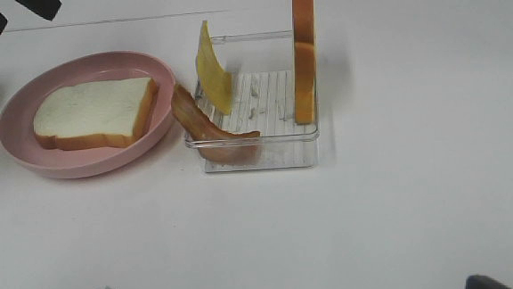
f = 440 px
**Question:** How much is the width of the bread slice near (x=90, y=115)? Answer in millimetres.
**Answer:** 134 millimetres

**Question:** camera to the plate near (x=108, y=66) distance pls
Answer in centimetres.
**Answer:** 59 centimetres

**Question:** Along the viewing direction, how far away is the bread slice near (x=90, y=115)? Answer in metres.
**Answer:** 0.51 metres

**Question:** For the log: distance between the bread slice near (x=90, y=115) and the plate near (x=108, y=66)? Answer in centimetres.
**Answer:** 11 centimetres

